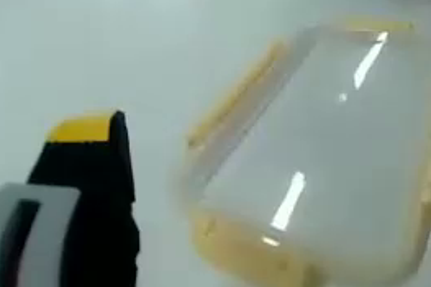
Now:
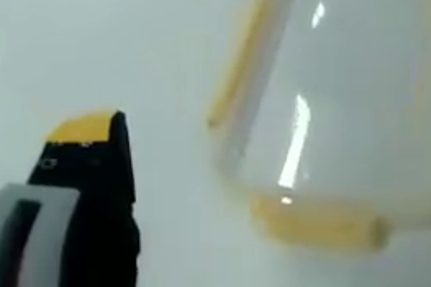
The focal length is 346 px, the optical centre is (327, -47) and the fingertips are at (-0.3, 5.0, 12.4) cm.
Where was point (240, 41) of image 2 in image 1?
[242, 78]
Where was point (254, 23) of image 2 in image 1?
[260, 69]
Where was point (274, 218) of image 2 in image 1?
[219, 240]
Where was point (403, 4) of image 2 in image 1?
[406, 80]
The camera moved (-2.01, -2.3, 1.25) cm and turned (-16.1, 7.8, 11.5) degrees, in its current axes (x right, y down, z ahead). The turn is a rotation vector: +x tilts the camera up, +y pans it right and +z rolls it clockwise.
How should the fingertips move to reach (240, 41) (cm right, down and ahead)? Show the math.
In image 1: (242, 78)
Lens distortion: too large to triangulate
Estimated depth ≈ 22.8 cm
Right of the camera ≈ -6.1 cm
Down from the camera ≈ 6.1 cm
Offset = (right, down, depth) - fingertips = (-6.1, 6.1, 22.8) - (-0.3, 5.0, 12.4) = (-5.8, 1.1, 10.4) cm
Would closing now pinch that exact spot? no
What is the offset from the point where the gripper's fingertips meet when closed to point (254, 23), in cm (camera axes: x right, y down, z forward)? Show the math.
In image 1: (260, 69)
Lens distortion: too large to triangulate
Estimated depth ≈ 24.2 cm
Right of the camera ≈ -5.3 cm
Down from the camera ≈ 5.0 cm
Offset = (right, down, depth) - fingertips = (-5.3, 5.0, 24.2) - (-0.3, 5.0, 12.4) = (-5.0, 0.0, 11.8) cm
Would closing now pinch that exact spot? no
